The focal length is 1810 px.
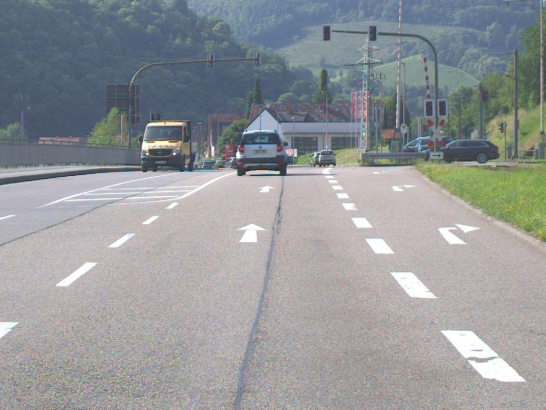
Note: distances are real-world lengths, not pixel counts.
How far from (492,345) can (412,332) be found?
94 centimetres

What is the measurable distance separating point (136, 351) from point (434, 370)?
2005 millimetres

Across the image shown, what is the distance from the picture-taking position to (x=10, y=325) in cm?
1324

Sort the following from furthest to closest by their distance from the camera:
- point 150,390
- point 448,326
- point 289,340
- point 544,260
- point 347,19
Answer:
point 347,19, point 544,260, point 448,326, point 289,340, point 150,390

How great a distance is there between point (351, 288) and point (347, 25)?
62.6 meters

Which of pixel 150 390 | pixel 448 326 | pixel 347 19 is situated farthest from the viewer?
pixel 347 19

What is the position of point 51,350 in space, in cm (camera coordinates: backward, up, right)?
(-1189, -95, -146)

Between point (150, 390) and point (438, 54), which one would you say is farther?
point (438, 54)

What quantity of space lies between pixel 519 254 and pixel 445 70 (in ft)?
192

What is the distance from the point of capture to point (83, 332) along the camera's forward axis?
42.4ft

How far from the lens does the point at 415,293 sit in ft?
54.5

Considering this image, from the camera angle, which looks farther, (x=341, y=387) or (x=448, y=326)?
(x=448, y=326)

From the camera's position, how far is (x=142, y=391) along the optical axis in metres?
10.2

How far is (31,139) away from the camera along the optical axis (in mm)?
74732

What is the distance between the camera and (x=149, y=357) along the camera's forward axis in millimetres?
11640

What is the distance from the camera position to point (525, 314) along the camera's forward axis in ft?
49.2

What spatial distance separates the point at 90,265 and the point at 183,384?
28.3 feet

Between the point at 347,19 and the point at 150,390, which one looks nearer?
the point at 150,390

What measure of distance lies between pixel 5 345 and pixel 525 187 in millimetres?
21053

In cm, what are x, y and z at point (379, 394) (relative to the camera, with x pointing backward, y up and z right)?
(-1021, -106, 60)

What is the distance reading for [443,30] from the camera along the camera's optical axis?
261 feet

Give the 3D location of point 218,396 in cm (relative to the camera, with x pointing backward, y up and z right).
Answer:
(-1006, -105, -30)

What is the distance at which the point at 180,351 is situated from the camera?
12.0 meters
